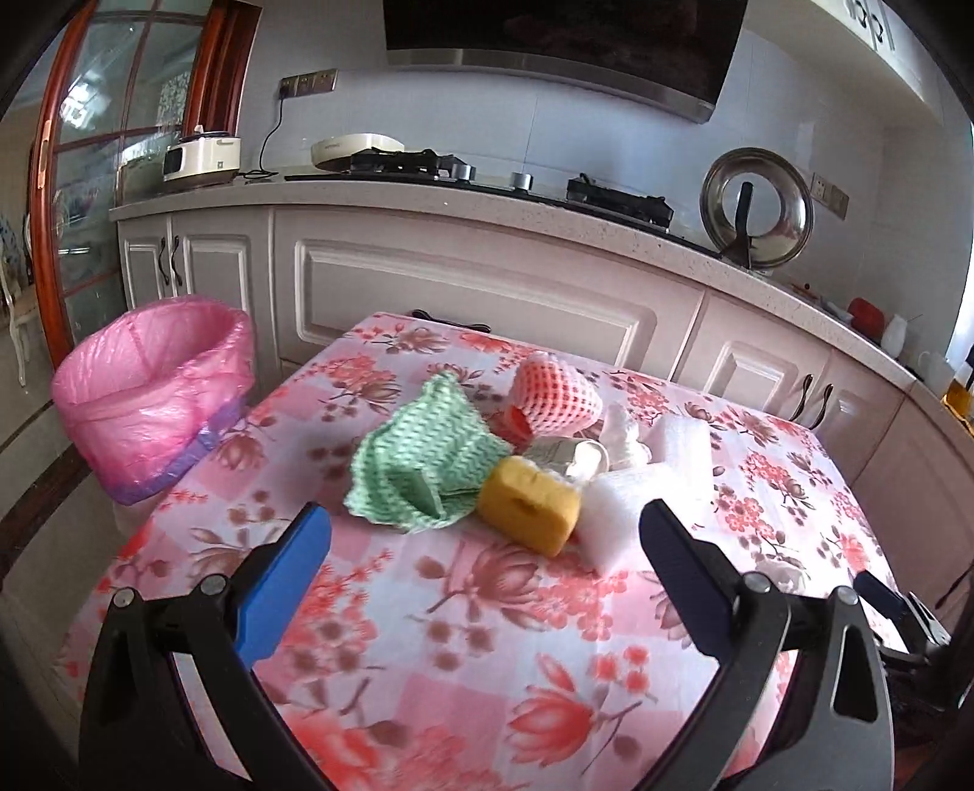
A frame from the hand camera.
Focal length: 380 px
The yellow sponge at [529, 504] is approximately 6.4 cm in width.
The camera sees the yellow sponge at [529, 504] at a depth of 22.8 cm.
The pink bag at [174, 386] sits 21.8 cm from the camera.
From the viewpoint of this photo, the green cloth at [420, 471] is 23.3 cm away.
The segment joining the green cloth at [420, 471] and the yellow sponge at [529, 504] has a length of 7.1 cm.
